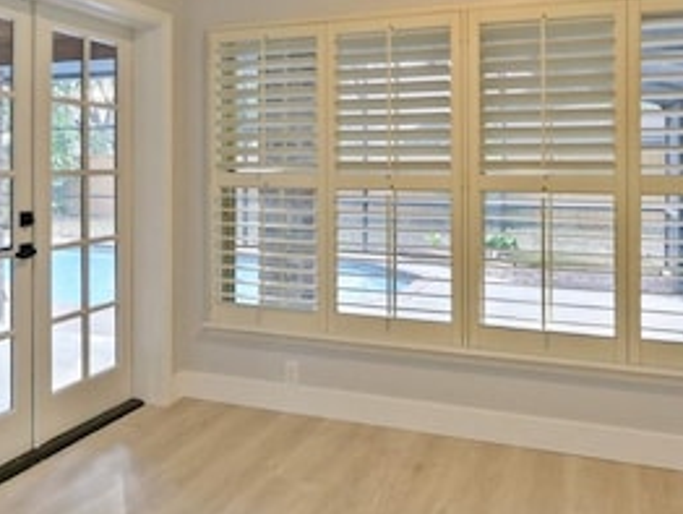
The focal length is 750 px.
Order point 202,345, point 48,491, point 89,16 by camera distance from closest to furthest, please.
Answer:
point 48,491 < point 89,16 < point 202,345

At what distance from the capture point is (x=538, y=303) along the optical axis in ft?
11.5

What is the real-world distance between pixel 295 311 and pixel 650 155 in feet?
5.94

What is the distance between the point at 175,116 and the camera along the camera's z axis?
3893 millimetres

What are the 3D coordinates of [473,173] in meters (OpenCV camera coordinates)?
(0.59, -0.40, 3.55)

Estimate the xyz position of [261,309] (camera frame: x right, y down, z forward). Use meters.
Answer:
(-0.44, 0.26, 3.97)

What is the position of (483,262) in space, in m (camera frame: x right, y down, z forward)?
(0.64, 0.01, 3.60)

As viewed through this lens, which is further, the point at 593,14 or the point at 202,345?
the point at 202,345

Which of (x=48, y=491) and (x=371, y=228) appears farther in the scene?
(x=371, y=228)

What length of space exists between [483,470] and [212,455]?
1169 mm

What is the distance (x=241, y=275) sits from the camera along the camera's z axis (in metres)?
4.02

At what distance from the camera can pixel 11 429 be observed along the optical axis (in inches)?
123

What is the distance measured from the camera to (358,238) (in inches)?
149

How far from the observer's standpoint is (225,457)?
10.9 feet

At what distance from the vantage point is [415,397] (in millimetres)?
3772

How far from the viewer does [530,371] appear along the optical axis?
11.7 ft

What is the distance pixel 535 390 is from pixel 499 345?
250 mm

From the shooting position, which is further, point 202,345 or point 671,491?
point 202,345

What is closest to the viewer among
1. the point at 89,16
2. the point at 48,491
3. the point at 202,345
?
the point at 48,491

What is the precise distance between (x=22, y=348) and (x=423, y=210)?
1944 millimetres

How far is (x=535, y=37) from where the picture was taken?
3.42m

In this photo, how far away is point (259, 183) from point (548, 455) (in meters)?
1.89

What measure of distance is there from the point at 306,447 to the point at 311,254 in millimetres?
959
